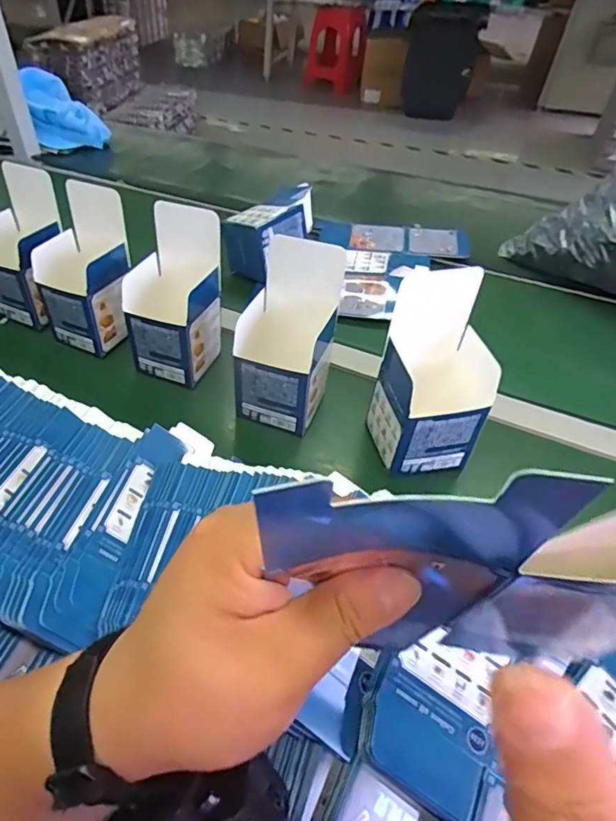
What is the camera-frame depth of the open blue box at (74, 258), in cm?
63.9
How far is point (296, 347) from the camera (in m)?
0.495
